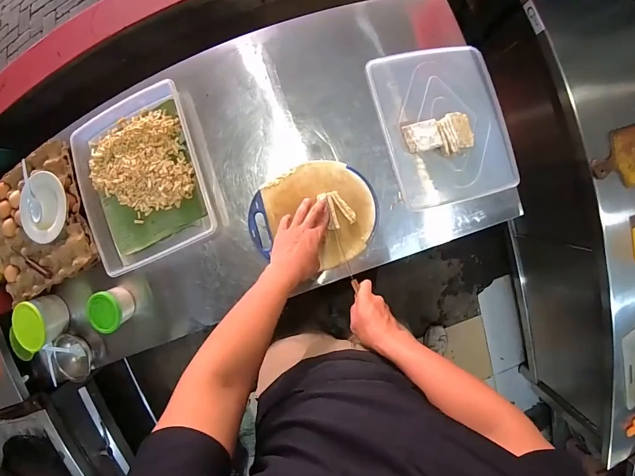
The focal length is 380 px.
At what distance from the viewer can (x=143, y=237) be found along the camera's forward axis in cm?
78.2

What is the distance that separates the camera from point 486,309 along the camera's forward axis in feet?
5.179

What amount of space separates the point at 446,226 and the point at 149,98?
0.736m

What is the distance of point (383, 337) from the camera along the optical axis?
1.999 feet

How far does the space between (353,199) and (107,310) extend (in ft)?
1.860

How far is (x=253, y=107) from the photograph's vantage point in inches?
30.25

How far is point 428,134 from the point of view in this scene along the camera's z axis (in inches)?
28.85

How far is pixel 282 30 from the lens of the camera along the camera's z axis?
756mm

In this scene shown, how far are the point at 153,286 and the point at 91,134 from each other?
40.7 centimetres

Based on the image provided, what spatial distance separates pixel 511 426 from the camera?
1.194 feet

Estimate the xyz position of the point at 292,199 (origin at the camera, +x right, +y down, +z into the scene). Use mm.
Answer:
(-52, -79, 773)

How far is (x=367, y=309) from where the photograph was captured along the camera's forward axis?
0.671 metres

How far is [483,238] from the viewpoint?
4.963 ft

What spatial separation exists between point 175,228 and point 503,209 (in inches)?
28.88

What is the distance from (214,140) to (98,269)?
42.2 cm

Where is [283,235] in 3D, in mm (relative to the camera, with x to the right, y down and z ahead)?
(-63, -6, 703)

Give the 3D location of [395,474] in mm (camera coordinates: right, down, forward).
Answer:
(61, 192, 260)
